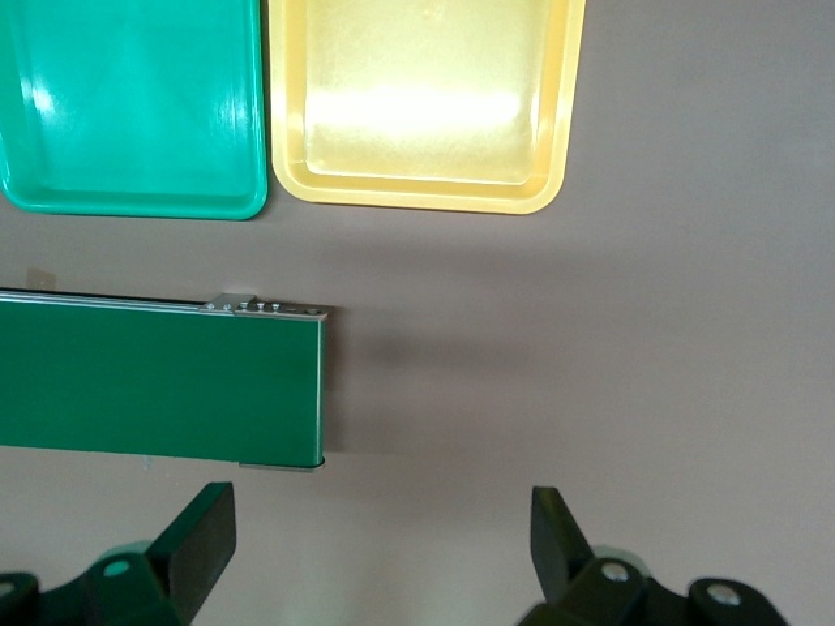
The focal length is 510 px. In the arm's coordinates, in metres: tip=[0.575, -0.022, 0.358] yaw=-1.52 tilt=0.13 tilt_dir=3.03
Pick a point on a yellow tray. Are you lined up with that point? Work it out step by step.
Yellow tray: pixel (412, 103)
Where the gripper would land: (413, 288)
Offset right in the picture ≈ 0.002 m
Offset up in the picture ≈ 0.176 m
Picture right, in the arm's axes = (cos(yaw), sin(yaw)) = (cos(-1.52), sin(-1.52)) = (0.051, -0.999)
Picture up, in the arm's axes = (-sin(yaw), cos(yaw)) = (0.999, 0.051)
Move = offset right × picture right + offset up × picture up = 0.002 × (0.051, -0.999) + 0.176 × (0.999, 0.051) = (0.176, 0.007) m
Goal = tip + move = (0.575, -0.022) + (0.176, 0.007) = (0.751, -0.015) m
Distance to move = √(0.176² + 0.007²) = 0.176 m
Lined up (within 0.02 m)? 0.176 ≥ 0.02, so no
